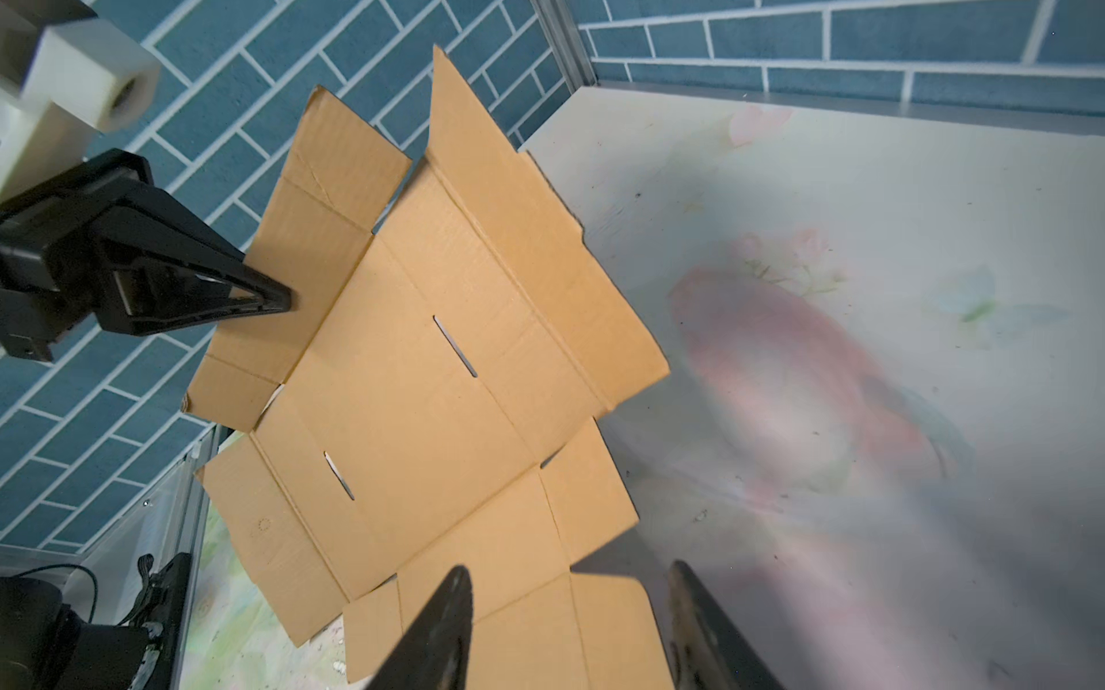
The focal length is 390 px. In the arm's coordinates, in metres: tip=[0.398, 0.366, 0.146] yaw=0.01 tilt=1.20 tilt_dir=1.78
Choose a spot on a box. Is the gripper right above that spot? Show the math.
Box: pixel (416, 398)
Spot straight below the gripper: (643, 621)
Offset right in the image: about -0.116 m
Offset up in the image: about 0.111 m
Image right, in the arm's axes = (cos(yaw), sin(yaw)) = (cos(0.01), sin(0.01)) = (1.000, 0.010)
Image up, in the arm's axes = (-sin(yaw), cos(yaw)) = (-0.010, 1.000)
Move = offset right * image right + offset up * image up = -0.116 * (1.000, 0.010) + 0.111 * (-0.010, 1.000) = (-0.117, 0.110) m
Target = tip + move = (0.398, 0.366) + (-0.117, 0.110) = (0.281, 0.476) m
Length of the move = sqrt((-0.117)^2 + 0.110^2) = 0.161 m
Lined up (within 0.02 m)? 0.161 >= 0.02, so no
